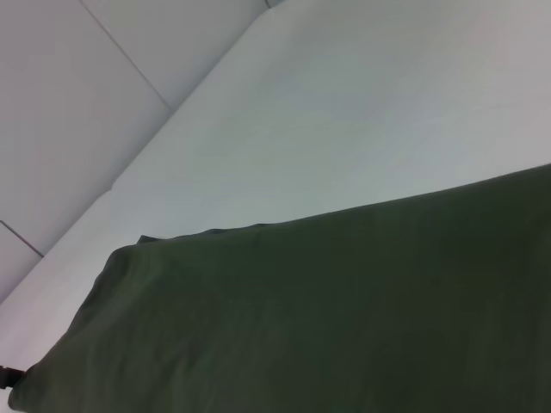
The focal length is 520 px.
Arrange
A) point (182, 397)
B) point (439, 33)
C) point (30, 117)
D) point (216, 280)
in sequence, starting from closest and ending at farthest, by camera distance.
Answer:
1. point (182, 397)
2. point (216, 280)
3. point (439, 33)
4. point (30, 117)

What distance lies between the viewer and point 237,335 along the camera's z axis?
40.8 centimetres

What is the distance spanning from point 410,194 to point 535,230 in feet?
0.379

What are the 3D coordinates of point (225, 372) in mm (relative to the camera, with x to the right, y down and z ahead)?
(-41, 121, 384)

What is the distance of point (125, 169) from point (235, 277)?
23.16 inches

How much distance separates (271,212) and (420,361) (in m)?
0.262

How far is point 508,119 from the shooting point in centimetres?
40.6

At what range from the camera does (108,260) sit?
0.681 m

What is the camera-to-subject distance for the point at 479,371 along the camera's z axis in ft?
0.875

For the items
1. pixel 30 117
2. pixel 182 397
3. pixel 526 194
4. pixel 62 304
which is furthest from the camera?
pixel 30 117

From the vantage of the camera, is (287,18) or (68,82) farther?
(287,18)

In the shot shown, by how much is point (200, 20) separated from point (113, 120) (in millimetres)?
313

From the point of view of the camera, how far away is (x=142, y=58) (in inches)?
41.09

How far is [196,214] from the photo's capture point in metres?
0.637

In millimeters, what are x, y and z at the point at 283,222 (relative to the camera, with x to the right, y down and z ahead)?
(3, 14, 493)

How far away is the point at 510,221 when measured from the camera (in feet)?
1.067

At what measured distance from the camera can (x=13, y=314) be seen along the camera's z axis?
76.7cm

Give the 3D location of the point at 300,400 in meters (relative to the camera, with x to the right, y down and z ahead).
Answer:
(0.012, 0.119, 0.324)

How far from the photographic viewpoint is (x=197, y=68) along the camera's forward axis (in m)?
1.130

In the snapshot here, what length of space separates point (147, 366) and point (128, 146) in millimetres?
647

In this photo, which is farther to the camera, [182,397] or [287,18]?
[287,18]

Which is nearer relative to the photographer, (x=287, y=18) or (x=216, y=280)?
(x=216, y=280)

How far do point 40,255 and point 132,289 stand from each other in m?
0.408
